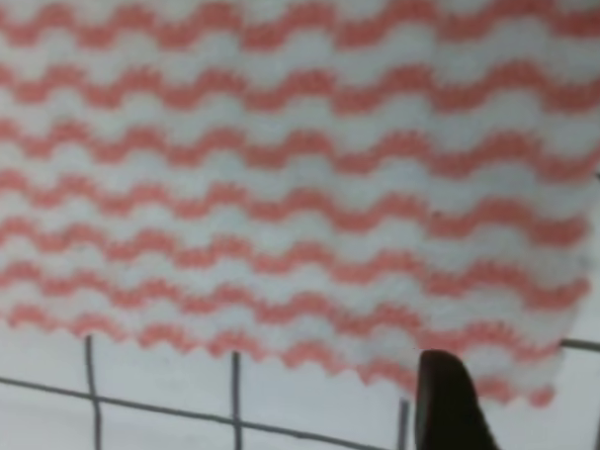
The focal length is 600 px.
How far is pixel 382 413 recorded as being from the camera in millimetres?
170

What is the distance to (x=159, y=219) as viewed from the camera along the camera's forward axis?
16.6 centimetres

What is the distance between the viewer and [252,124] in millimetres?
152

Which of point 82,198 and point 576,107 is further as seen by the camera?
point 82,198

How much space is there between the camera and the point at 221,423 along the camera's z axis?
185mm

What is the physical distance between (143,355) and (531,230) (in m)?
0.116

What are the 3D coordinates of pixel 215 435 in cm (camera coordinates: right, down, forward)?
(-2.6, 6.6, 18.7)

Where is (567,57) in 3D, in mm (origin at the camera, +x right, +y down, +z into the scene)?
(58, -36, 133)

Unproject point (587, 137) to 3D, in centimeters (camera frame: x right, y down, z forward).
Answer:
(6.5, -2.0, 13.8)

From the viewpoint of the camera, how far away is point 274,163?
15.3 centimetres

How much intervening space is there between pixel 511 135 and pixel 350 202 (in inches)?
1.60

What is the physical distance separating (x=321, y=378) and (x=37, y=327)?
92 mm

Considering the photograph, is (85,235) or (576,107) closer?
(576,107)

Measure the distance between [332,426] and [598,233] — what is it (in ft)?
0.292

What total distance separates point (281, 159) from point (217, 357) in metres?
0.064

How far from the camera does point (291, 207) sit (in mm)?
156

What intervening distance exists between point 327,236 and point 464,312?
4.0 cm

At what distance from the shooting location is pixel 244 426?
18.3 cm

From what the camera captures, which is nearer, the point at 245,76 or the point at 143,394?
the point at 245,76

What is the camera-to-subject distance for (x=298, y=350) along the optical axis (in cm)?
17.1

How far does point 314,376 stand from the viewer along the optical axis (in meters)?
0.172
